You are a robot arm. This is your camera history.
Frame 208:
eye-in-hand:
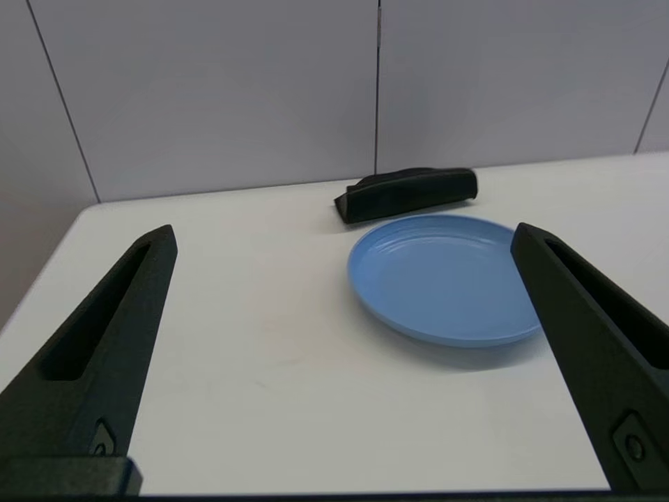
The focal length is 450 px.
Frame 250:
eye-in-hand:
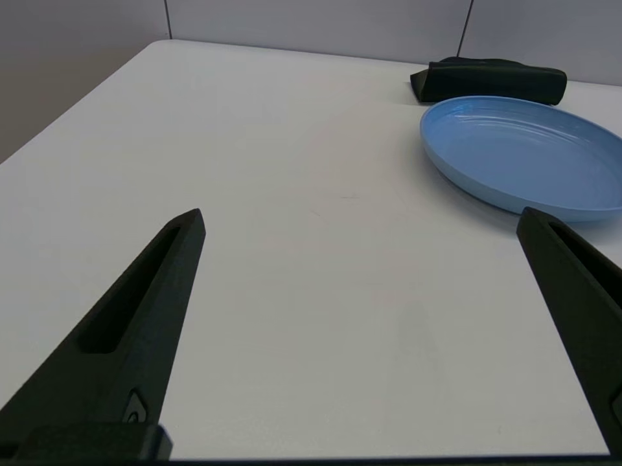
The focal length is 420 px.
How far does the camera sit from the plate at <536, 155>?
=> 38.9 cm.
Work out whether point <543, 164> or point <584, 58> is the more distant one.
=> Point <584, 58>.
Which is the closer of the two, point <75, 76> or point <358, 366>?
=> Point <358, 366>.
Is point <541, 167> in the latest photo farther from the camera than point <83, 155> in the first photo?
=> No.
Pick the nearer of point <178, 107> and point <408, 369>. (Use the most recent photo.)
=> Point <408, 369>.
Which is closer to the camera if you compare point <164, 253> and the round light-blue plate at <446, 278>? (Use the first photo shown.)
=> Point <164, 253>.
